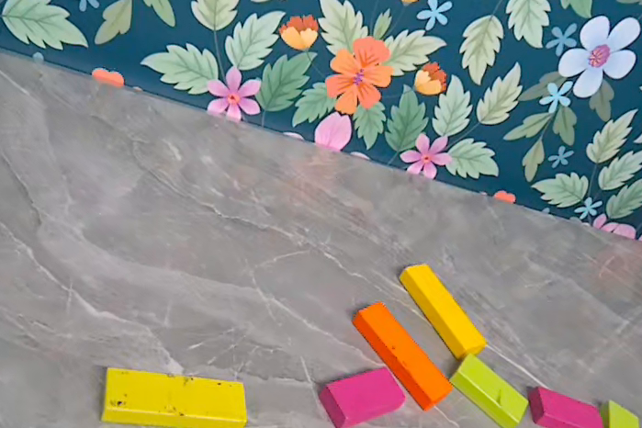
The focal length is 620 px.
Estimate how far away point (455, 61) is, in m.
0.659
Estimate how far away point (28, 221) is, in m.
0.450
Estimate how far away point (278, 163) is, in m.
0.627
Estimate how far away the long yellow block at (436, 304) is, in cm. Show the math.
Real size: about 9.2 cm
Opposite edges: (409, 267), (474, 354)
Size in pixels = sqrt((474 - 409)^2 + (354 - 267)^2) = 109 px
Depth = focal length * real size / size in pixels = 620 * 9.2 / 109 = 52.3 cm
